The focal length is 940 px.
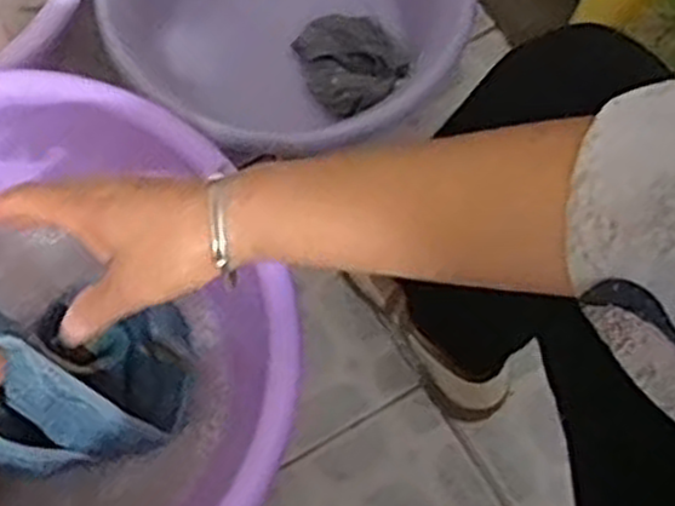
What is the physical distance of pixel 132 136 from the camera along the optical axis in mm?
606

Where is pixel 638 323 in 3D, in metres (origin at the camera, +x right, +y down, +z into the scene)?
(0.122, 0.029, 0.400)

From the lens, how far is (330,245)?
1.418 ft

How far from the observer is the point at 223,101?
1.11 meters

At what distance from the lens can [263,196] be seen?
1.442 ft

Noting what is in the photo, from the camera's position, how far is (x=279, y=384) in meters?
0.56

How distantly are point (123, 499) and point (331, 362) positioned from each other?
1.134ft

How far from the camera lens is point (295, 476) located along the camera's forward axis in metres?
0.90

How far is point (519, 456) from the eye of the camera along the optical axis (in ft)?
2.96

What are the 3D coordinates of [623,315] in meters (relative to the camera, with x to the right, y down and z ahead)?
(0.116, 0.026, 0.401)

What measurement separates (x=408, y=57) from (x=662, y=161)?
25.26 inches

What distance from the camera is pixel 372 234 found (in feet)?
1.40

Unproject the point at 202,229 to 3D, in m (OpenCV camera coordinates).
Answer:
(-0.065, -0.011, 0.447)

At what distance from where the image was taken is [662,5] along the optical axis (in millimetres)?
1040
